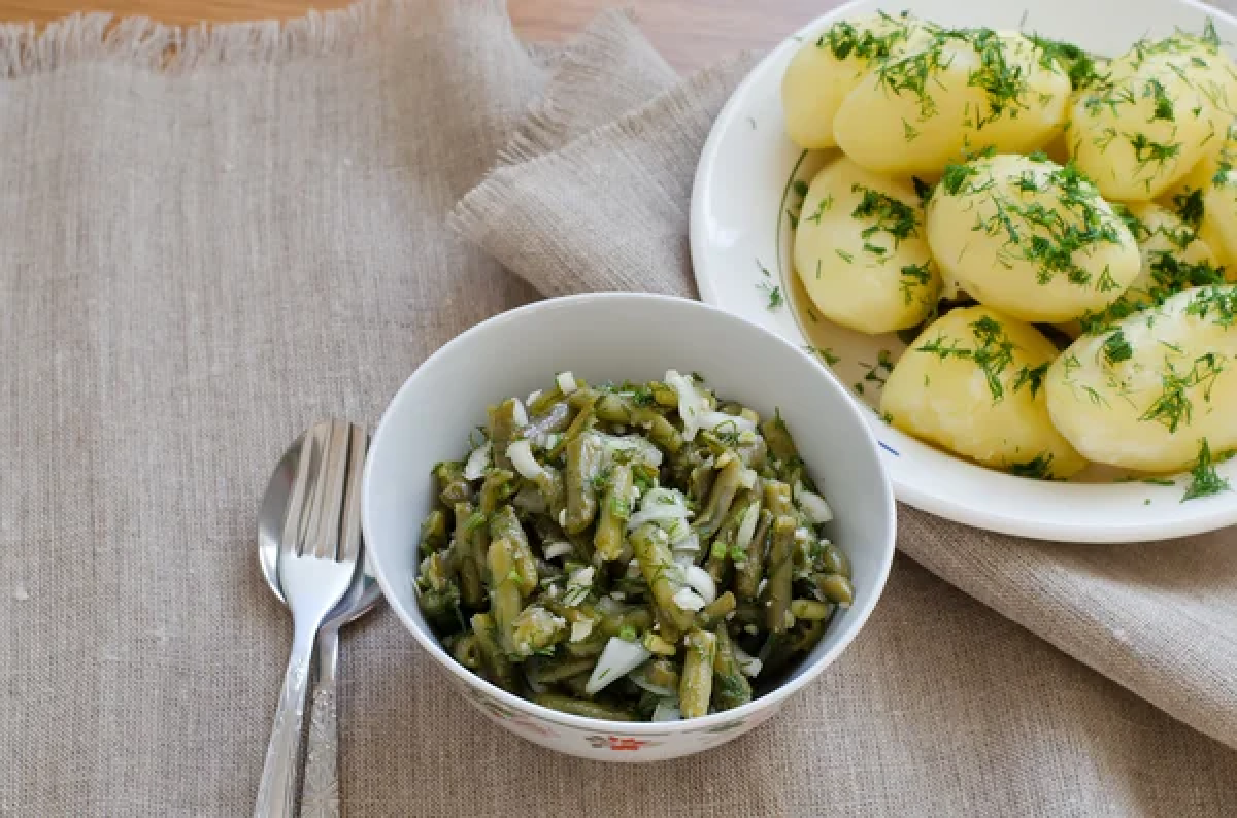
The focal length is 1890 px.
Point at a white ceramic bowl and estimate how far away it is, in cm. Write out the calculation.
Location: (617, 359)
Opposite edges: (370, 454), (893, 503)
Apparent size = √((893 − 370)² + (503 − 454)²) = 525 px
True size ≈ 14.1 cm
Depth = focal length × true size ÷ apparent size = 1890 × 14.1 ÷ 525 = 50.8 cm
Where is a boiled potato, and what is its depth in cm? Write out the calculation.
Location: (953, 104)
Opposite edges: (833, 130), (1066, 75)
Apparent size = √((1066 − 833)² + (130 − 75)²) = 239 px
True size ≈ 6.9 cm
Depth = focal length × true size ÷ apparent size = 1890 × 6.9 ÷ 239 = 54.6 cm
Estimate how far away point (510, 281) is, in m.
0.60
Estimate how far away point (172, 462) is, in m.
0.56
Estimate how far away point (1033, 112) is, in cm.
55.0
